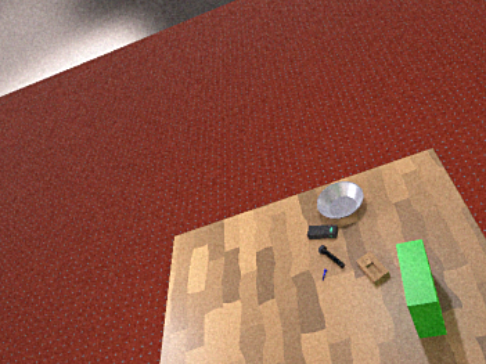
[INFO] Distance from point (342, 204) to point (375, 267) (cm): 20.5
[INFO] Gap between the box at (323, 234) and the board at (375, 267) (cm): 9.0
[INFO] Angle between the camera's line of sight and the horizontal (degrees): 38
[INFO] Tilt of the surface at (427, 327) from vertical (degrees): 0
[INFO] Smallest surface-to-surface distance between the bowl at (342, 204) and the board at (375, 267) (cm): 10.4
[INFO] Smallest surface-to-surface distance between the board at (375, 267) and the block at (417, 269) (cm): 3.3
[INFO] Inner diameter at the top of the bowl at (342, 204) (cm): 10.9
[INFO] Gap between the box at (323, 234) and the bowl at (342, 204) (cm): 1.3
